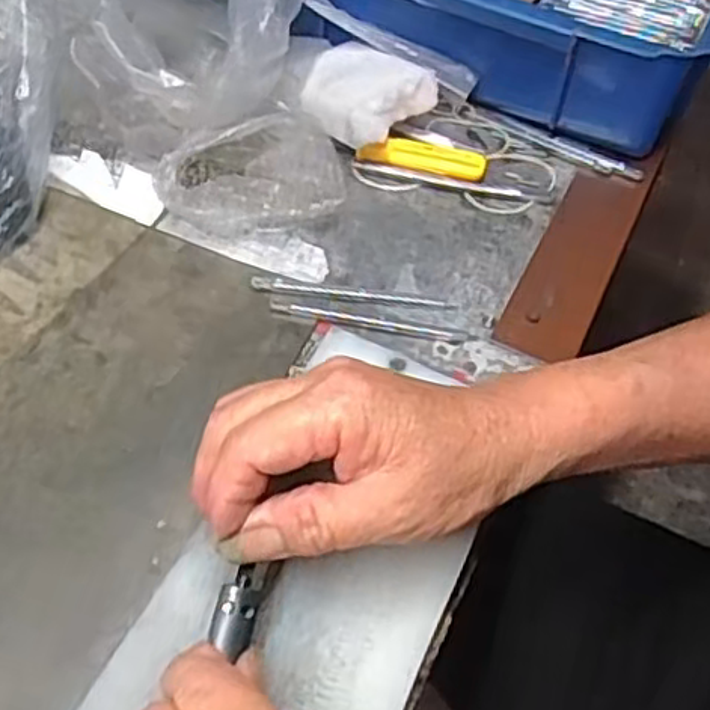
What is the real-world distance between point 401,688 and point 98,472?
14.1 cm

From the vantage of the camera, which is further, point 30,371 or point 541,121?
point 541,121

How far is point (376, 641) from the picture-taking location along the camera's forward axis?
321 millimetres

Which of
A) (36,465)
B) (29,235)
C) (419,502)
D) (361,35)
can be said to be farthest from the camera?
(361,35)

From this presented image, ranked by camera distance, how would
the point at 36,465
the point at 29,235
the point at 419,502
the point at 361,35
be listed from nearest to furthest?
the point at 419,502
the point at 36,465
the point at 29,235
the point at 361,35

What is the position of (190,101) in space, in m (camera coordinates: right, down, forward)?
(-0.078, -0.120, 0.420)

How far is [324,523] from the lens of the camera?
29.6 centimetres

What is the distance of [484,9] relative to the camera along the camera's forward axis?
447mm

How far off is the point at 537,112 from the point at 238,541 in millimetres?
309

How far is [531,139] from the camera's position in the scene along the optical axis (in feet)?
1.619

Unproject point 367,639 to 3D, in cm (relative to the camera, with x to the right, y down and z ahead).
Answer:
(0.5, 9.7, 32.2)

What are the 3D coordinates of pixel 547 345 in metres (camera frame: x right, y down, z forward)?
(0.088, -0.005, 0.408)

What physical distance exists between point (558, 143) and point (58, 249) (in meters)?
0.271

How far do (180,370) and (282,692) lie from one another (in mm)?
143

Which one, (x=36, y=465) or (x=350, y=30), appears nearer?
(x=36, y=465)

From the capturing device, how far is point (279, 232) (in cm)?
44.1

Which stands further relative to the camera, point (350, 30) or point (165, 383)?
point (350, 30)

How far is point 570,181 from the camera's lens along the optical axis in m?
0.478

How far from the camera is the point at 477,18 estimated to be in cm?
45.2

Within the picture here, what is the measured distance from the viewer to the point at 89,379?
387 mm

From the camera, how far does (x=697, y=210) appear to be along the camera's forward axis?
4.428ft

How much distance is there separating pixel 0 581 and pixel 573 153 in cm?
34.8

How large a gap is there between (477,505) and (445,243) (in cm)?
17.7
